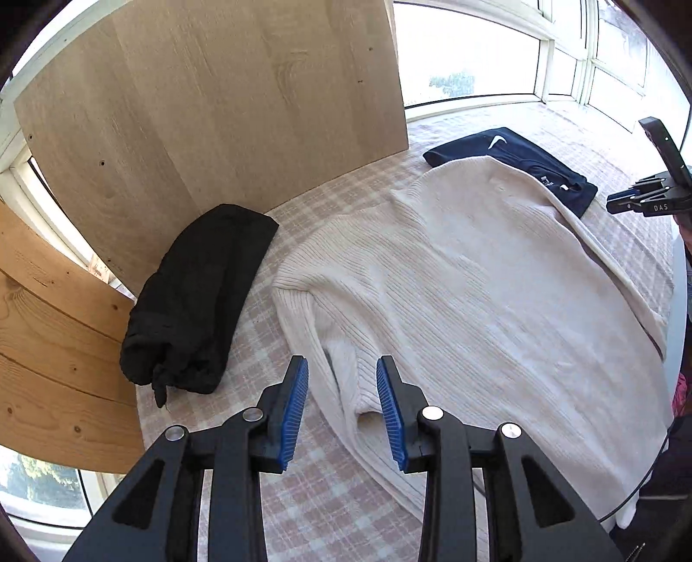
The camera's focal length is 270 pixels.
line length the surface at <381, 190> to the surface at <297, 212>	0.126 m
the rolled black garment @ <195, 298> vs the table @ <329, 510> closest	The table
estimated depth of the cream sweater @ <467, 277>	0.267 m
